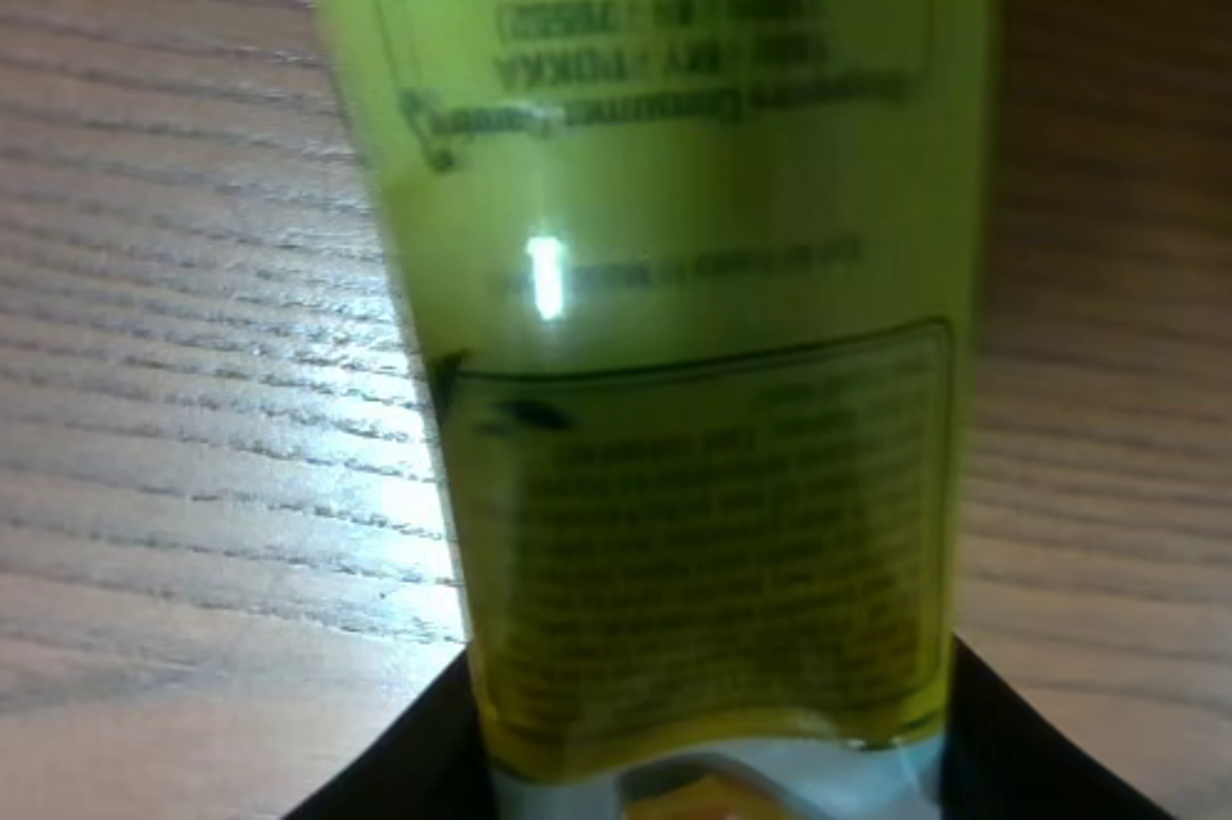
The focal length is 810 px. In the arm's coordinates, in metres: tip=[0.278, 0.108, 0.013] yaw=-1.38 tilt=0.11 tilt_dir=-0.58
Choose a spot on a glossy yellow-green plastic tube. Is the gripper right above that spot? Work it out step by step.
Glossy yellow-green plastic tube: pixel (700, 424)
Spot straight below the gripper: (677, 544)
Gap right in the image ≈ 0.000 m
Gap up in the image ≈ 0.040 m
Image right, in the arm's axes = (cos(yaw), sin(yaw)) = (cos(-1.38), sin(-1.38)) = (0.190, -0.982)
Image up, in the arm's axes = (-sin(yaw), cos(yaw)) = (0.982, 0.190)
Move = gap right · image right + gap up · image up = 0.000 · (0.190, -0.982) + 0.040 · (0.982, 0.190) = (0.039, 0.008) m
Target = tip + move = (0.278, 0.108) + (0.039, 0.008) = (0.317, 0.116) m
Length of the move = √(0.039² + 0.008²) = 0.040 m
Lined up (within 0.02 m)? 0.040 ≥ 0.02, so no
